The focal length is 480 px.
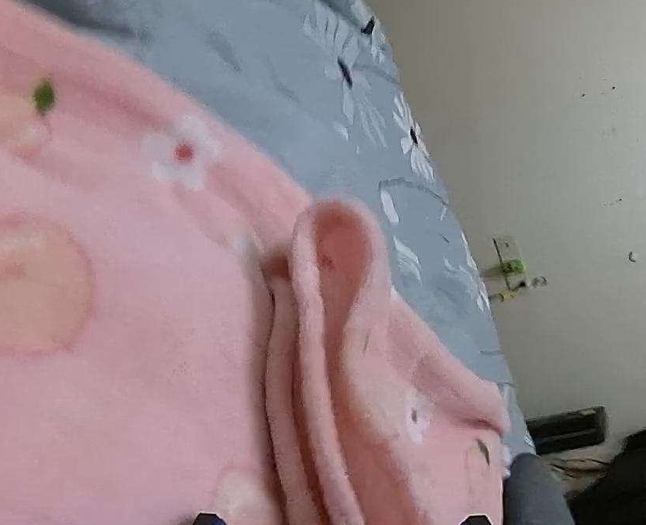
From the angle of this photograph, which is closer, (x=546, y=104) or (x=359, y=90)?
(x=359, y=90)

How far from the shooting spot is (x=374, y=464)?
0.144 meters

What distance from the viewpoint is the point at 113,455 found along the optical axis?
11.1 cm

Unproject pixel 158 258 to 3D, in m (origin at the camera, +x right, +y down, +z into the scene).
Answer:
(-0.055, -0.003, 0.157)

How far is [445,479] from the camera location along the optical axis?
25.4 centimetres

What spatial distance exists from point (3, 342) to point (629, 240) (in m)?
1.973

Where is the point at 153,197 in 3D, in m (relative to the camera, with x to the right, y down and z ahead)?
(-0.062, -0.026, 0.172)

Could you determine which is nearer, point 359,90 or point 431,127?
point 359,90

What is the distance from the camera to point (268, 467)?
0.149 metres

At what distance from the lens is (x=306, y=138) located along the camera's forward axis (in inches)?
12.53

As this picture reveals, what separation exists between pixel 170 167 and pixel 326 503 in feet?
0.454

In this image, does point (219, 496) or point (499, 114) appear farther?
point (499, 114)

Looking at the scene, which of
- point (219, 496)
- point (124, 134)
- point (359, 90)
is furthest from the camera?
point (359, 90)

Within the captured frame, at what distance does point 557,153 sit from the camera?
1.674m

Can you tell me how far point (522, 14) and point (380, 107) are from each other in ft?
4.327

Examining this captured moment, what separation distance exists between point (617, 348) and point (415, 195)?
4.961 feet

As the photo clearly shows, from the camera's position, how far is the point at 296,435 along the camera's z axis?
0.504ft

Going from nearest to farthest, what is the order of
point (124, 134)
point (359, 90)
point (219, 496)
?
point (219, 496)
point (124, 134)
point (359, 90)

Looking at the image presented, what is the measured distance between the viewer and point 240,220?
20.2 cm

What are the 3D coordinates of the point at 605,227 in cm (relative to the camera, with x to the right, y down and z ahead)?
(107.3, -19.7, 165.2)

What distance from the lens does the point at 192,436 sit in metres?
0.133

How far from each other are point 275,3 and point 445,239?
17.46 inches

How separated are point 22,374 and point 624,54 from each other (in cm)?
201.7
